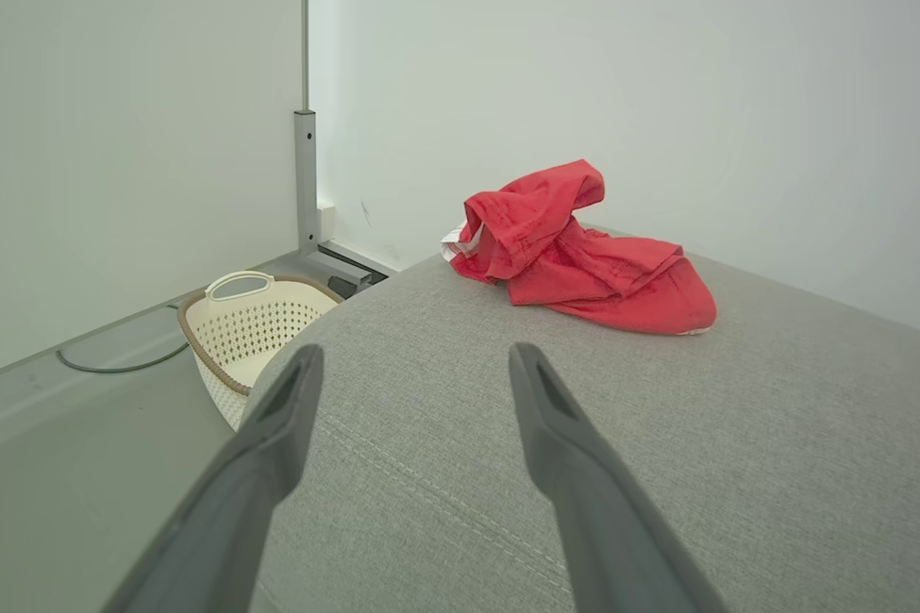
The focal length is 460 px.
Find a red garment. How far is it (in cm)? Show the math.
Position in the image: (617, 280)
Endpoints: (466, 213), (690, 265)
Size in the image = sqrt((690 - 466)**2 + (265 - 213)**2) = 230 px
Actual size ~ 18.0 cm
Depth = focal length * actual size / size in the image = 460 * 18.0 / 230 = 36.0 cm
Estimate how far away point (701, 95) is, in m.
0.607
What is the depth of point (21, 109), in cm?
54.0
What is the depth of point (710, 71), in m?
0.592
